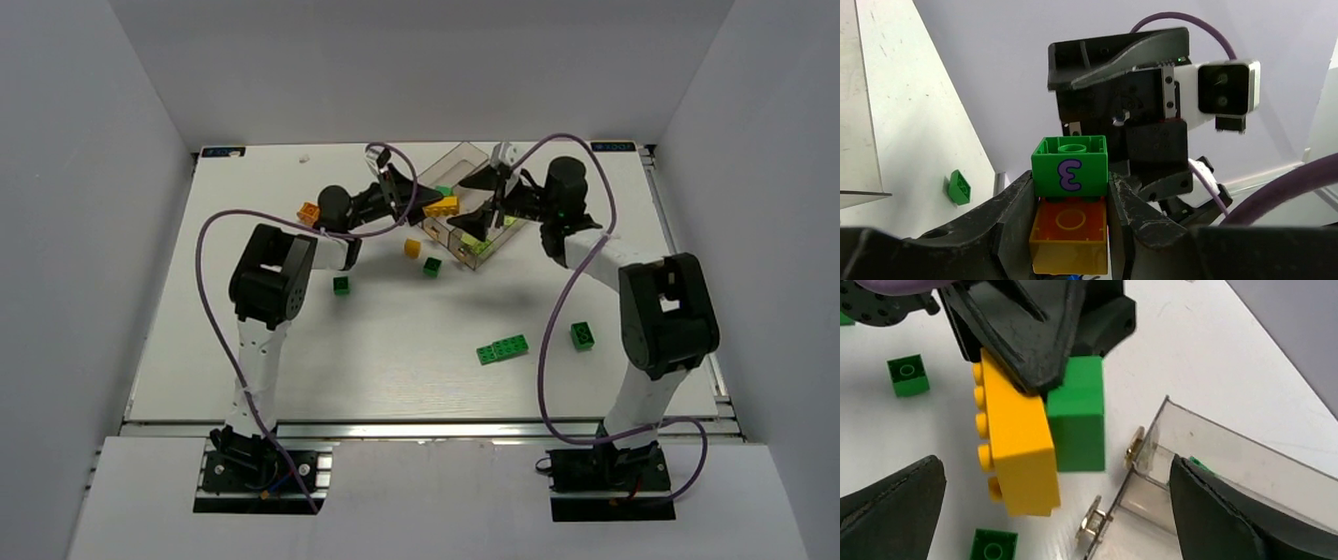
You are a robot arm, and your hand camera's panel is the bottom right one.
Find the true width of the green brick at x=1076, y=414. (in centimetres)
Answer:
I'd put it at 1.8 cm.
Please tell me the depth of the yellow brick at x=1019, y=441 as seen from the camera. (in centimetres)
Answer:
Roughly 13.2 cm from the viewpoint.
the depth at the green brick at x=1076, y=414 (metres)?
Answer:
The camera is 0.139 m from the green brick at x=1076, y=414.
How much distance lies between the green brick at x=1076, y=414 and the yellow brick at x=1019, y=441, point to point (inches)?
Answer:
~0.8 in
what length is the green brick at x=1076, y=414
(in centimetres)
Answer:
Around 4.2 cm, longest side.
